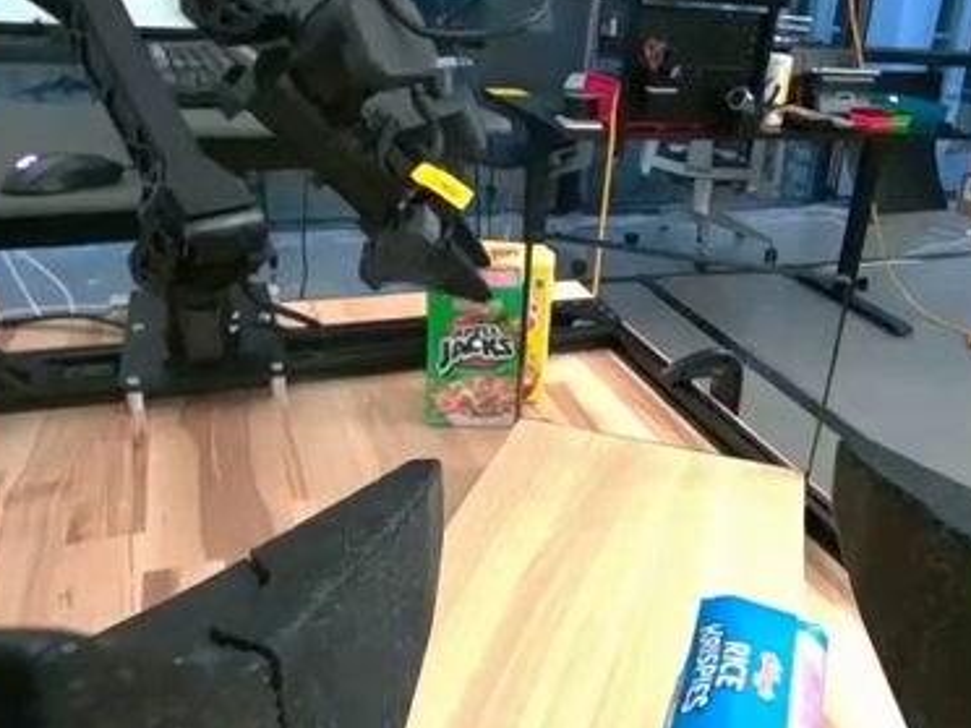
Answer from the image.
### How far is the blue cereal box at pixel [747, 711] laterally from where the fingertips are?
Right by 1.3 inches.

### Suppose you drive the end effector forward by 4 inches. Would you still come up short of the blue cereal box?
No.

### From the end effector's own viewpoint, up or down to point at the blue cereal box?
Down.

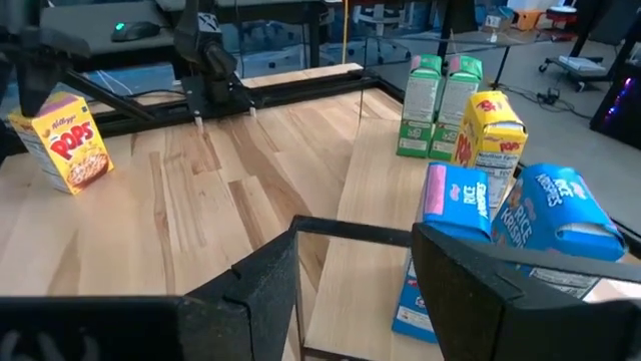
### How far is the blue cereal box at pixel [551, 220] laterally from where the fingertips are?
Right by 4.9 inches.

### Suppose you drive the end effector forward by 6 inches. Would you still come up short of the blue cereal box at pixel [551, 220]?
No.

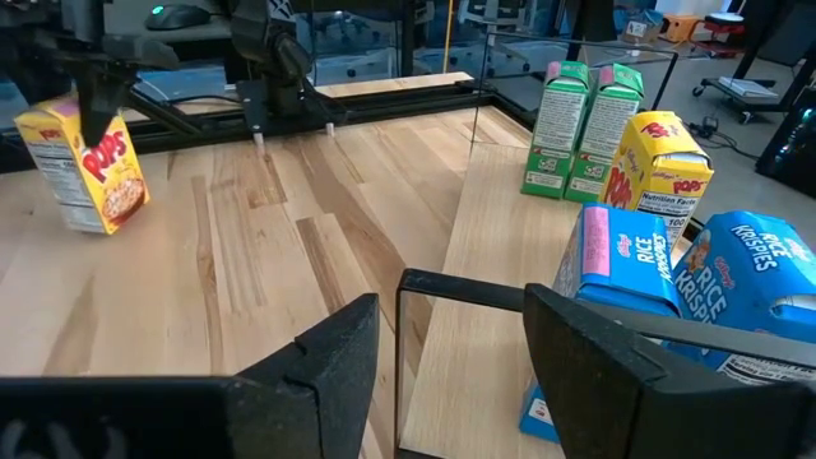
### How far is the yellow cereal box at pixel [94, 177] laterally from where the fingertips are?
Left by 13.0 inches.

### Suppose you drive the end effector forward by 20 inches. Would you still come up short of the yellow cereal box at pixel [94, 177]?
No.

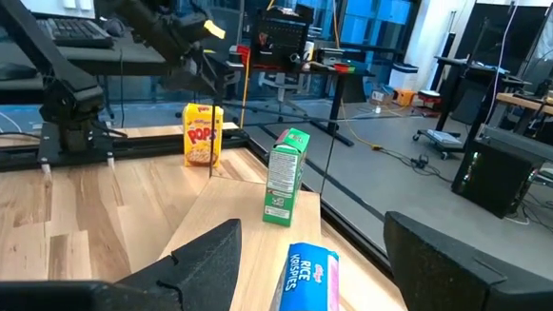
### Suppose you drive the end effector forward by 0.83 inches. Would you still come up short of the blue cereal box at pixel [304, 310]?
Yes.

